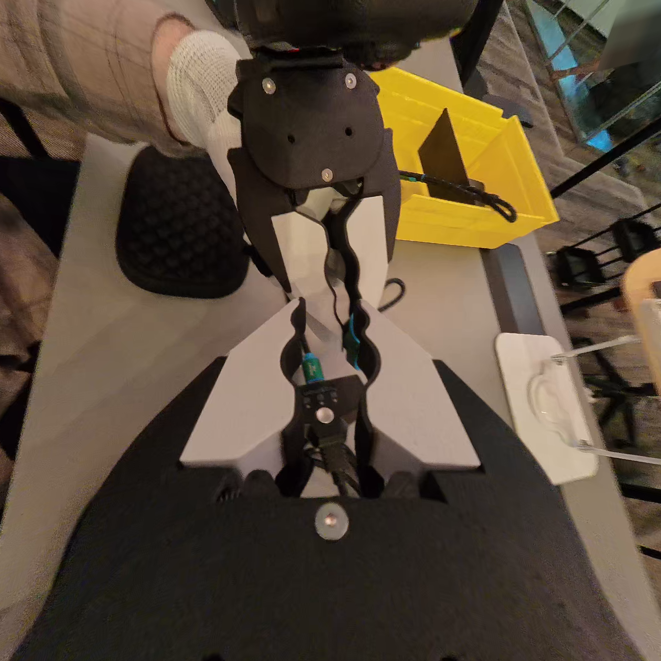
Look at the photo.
Determine the distance from point [122, 46] to the round silver button at [325, 415]. Tell me briefly.
Looks like 28.9 cm.
From the camera, how far is point [516, 258]? Tell me briefly.
54.1 cm from the camera.
Compared with the round silver button at [325, 415], is the black divider at [443, 155] farther from the camera?
yes
Can you tell how far point [461, 225] is from the camera? Tell me briefly.
40.4 cm or so.
At what distance from the camera does the white knit glove at [200, 85] appear? Answer in a sentence.
It's roughly 15.6 cm from the lens.
depth check: point [122, 46] vs point [41, 196], which is farther
Answer in a sentence.
It would be point [41, 196].
Distance of the black divider at [443, 155] relative to the white knit glove at [200, 85]? Tell me briefly.
roughly 41.2 cm
